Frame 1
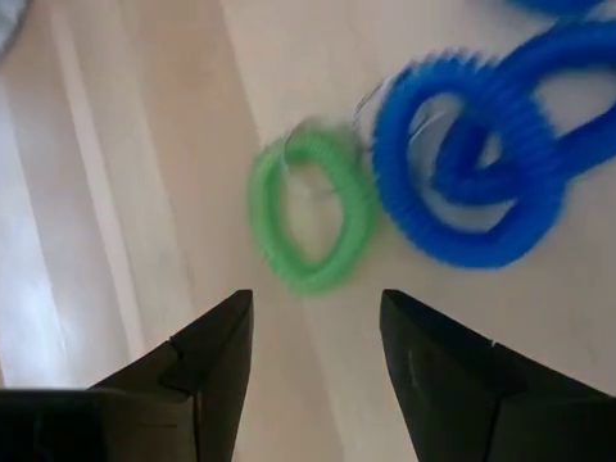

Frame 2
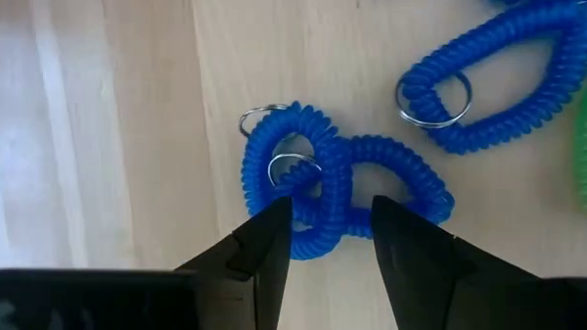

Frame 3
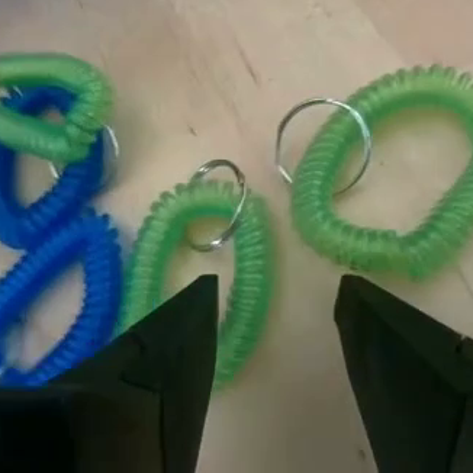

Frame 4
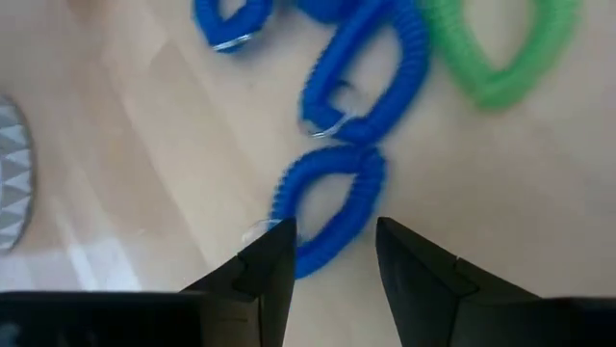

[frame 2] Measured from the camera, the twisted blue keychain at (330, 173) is 4.4 inches away.
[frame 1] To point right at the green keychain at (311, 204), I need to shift 0.0 inches left and 0.6 inches up.
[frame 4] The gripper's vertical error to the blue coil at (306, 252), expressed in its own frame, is 0.5 inches down.
